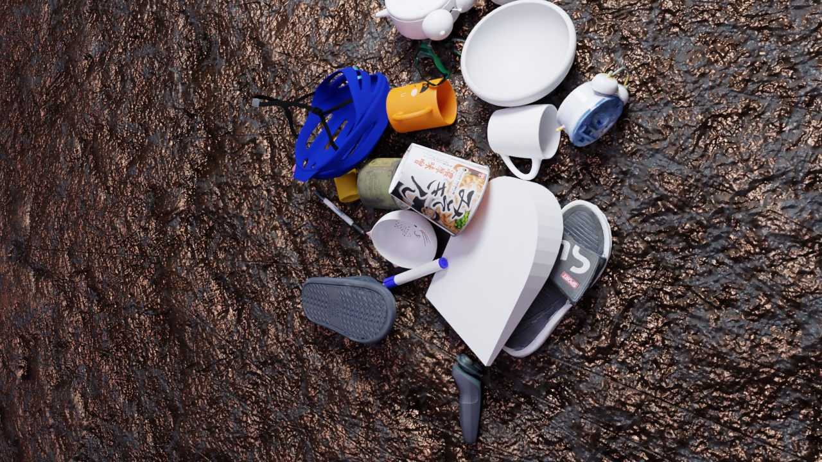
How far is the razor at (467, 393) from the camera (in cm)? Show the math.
Edges: (466, 355), (466, 443)
Actual size across the line of sight ≈ 14.3 cm
Size in the image = 443 - 355 = 88 px
Focal length ≈ 590 px
Distance from the camera = focal length * actual size / size in the image = 590 * 14.3 / 88 = 95.9 cm
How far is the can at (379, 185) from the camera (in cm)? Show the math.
Edges: (380, 157), (380, 208)
Actual size across the line of sight ≈ 8.8 cm
Size in the image = 208 - 157 = 51 px
Distance from the camera = focal length * actual size / size in the image = 590 * 8.8 / 51 = 101.8 cm
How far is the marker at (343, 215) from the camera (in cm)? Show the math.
Edges: (314, 190), (364, 234)
Actual size across the line of sight ≈ 12.7 cm
Size in the image = sqrt((364 - 314)^2 + (234 - 190)^2) = 67 px
Distance from the camera = focal length * actual size / size in the image = 590 * 12.7 / 67 = 111.8 cm
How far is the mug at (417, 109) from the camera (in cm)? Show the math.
Edges: (386, 111), (456, 100)
Actual size across the line of sight ≈ 11.9 cm
Size in the image = sqrt((456 - 386)^2 + (111 - 100)^2) = 71 px
Distance from the camera = focal length * actual size / size in the image = 590 * 11.9 / 71 = 98.9 cm
